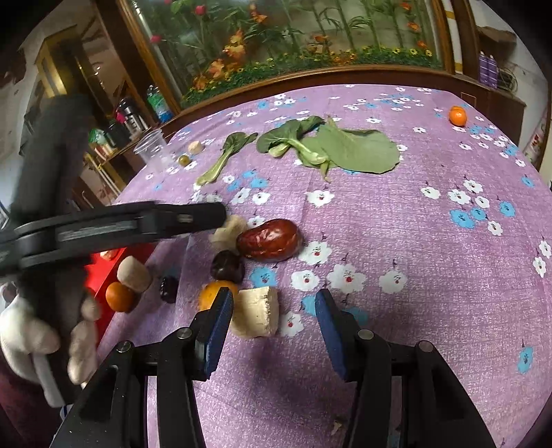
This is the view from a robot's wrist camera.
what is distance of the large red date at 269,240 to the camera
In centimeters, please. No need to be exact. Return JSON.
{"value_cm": 15}
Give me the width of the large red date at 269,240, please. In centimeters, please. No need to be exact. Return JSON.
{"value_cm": 3}
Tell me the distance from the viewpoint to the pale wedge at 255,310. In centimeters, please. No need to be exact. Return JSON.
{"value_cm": 12}
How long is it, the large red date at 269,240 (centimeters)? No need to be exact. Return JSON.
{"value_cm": 5}
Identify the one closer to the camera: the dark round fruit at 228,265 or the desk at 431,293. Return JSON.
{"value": "desk"}
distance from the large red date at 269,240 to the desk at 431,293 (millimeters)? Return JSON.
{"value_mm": 125}
